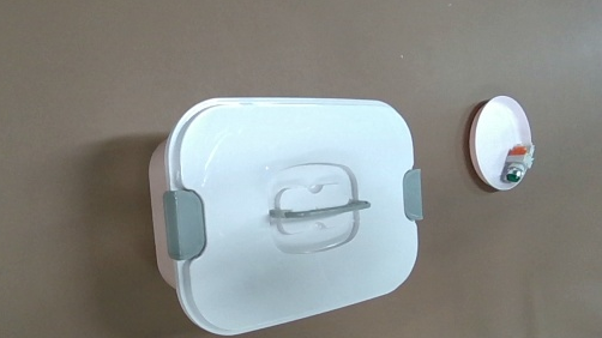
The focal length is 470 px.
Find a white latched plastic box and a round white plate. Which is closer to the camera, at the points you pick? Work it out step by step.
White latched plastic box: at (288, 200), depth ≈ 49.1 cm
Round white plate: at (500, 128), depth ≈ 90.4 cm
Comparison: 49.1 < 90.4
Answer: white latched plastic box
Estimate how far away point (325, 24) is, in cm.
70.0
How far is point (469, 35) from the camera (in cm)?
86.8
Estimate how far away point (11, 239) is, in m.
0.502
